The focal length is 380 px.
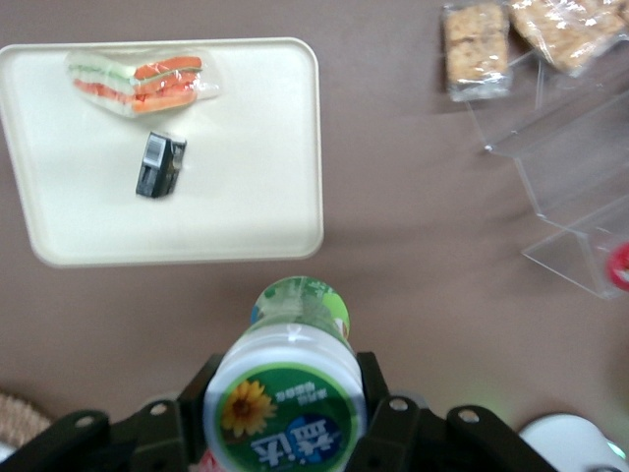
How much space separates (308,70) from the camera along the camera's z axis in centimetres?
45.3

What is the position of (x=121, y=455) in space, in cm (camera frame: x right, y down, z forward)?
(-5.0, 5.5, 9.4)

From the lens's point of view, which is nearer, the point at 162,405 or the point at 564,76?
the point at 162,405

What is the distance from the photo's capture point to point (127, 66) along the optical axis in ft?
1.189

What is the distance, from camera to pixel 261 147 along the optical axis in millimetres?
475

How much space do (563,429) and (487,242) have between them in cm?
31.6

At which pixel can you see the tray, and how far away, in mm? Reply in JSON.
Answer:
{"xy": [246, 197], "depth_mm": 491}

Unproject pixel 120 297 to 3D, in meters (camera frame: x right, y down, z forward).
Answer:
(-0.276, 0.085, 0.524)

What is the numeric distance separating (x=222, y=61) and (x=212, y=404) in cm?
43.0

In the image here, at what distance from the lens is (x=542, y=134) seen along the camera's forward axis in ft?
1.568

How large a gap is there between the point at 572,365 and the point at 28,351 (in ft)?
2.632

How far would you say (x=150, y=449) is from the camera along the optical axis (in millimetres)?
83

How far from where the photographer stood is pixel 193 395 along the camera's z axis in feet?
0.376

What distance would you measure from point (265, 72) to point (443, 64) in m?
0.215

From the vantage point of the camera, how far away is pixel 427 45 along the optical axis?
45.0 centimetres

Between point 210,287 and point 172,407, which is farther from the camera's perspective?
point 210,287

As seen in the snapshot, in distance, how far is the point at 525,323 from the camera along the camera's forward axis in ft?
1.789

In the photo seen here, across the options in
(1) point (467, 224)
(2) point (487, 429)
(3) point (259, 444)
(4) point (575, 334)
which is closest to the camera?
(2) point (487, 429)

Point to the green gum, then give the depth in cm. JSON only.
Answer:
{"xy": [289, 380], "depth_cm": 11.5}
